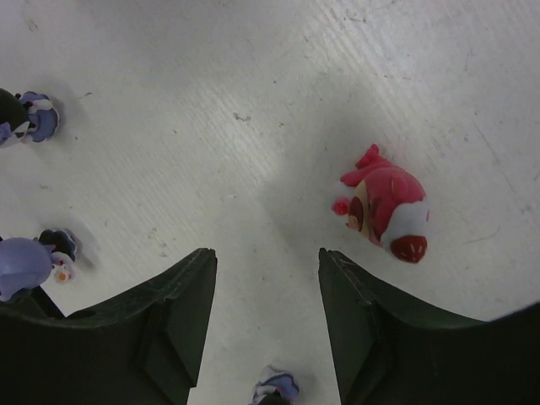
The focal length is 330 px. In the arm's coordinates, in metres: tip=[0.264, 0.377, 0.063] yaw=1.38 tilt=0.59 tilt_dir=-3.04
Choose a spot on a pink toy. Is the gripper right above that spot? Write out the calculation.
Pink toy: pixel (383, 207)
Where the gripper would land: (280, 206)
Gap right in the picture: about 0.050 m
Gap up in the picture: about 0.020 m
Picture right, in the arm's axes = (cos(yaw), sin(yaw)) = (cos(1.38), sin(1.38)) = (0.190, 0.982)
Picture up, in the arm's axes = (-sin(yaw), cos(yaw)) = (-0.982, 0.190)
Move = gap right * picture right + gap up * picture up = 0.050 * (0.190, 0.982) + 0.020 * (-0.982, 0.190) = (-0.010, 0.053) m
Target = tip + move = (0.264, 0.377) + (-0.010, 0.053) = (0.254, 0.430) m
Length of the move = sqrt((-0.010)^2 + 0.053^2) = 0.054 m
Lined up (within 0.02 m)? 0.054 >= 0.02, so no
